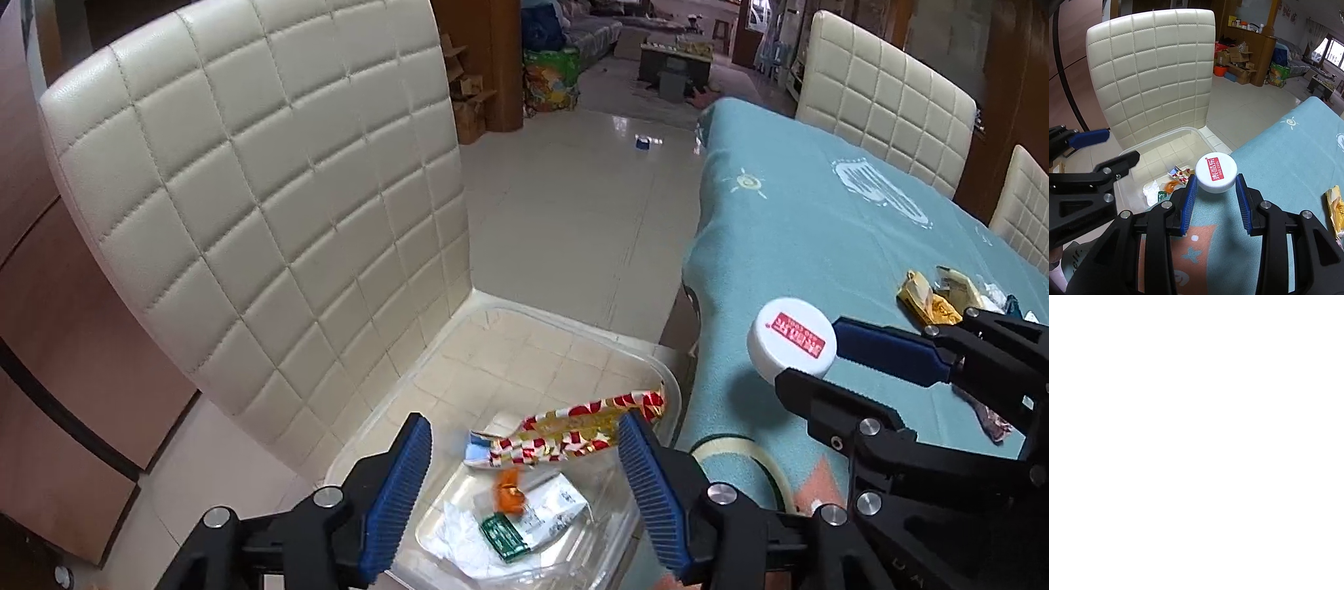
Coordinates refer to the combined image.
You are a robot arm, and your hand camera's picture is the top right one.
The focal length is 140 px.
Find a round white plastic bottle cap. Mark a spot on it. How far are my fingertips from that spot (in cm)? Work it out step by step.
Where the fingertips would meet: pixel (1217, 184), depth ≈ 12.9 cm
Round white plastic bottle cap: pixel (1216, 173), depth ≈ 12.1 cm
Forward = object depth − fingertip depth = 12.1 − 12.9 = -0.8 cm
Right of the fingertips ≈ -0.1 cm
Down from the fingertips ≈ -1.2 cm
Distance = √(forward² + right² + down²) = √((-0.8)² + (-0.1)² + (-1.2)²) = 1.4 cm
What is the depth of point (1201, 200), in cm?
14.4
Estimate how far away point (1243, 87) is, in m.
1.952
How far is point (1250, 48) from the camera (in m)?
1.722
